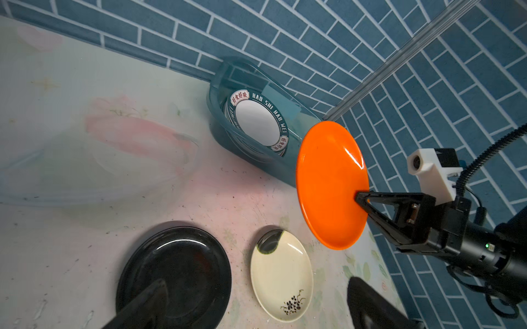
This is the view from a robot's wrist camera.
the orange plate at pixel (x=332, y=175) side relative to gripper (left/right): right
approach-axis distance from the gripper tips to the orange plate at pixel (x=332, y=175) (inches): 6.4
